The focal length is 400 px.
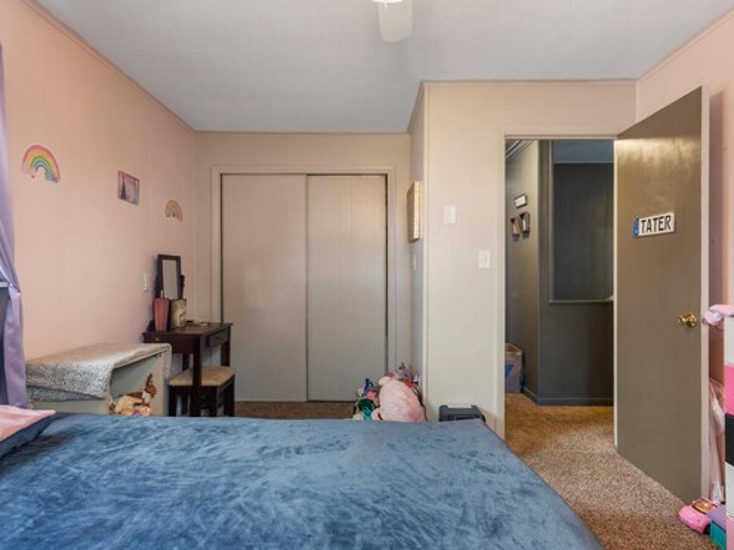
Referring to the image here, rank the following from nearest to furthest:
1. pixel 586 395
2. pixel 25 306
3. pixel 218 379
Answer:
1. pixel 25 306
2. pixel 218 379
3. pixel 586 395

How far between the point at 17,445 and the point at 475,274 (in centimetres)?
225

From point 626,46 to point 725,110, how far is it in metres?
0.60

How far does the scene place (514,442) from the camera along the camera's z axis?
8.84 ft

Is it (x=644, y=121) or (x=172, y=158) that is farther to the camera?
(x=172, y=158)

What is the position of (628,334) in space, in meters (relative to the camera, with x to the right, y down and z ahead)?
(1.57, 0.36, 2.37)

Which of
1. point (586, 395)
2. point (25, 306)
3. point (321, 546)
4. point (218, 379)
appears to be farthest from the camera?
point (586, 395)

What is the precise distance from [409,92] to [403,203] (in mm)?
1012

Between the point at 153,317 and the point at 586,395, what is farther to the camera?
the point at 586,395

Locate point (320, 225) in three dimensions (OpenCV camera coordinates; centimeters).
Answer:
(-40, -43, 360)

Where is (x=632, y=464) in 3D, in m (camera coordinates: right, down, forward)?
(1.59, 1.14, 2.33)

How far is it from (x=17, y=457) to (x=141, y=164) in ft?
6.94

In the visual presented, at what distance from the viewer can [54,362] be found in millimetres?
1752

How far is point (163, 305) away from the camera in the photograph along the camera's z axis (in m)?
2.77

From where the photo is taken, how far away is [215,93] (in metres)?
2.80

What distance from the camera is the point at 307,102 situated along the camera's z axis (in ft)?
9.54

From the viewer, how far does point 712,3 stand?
1.83 m

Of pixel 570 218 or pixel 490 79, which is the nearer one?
pixel 490 79

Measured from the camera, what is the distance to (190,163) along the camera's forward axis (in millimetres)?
3476

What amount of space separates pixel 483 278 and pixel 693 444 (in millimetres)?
1335

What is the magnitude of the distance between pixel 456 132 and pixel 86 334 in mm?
2443

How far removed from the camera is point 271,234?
141 inches

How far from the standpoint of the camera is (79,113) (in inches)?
86.5
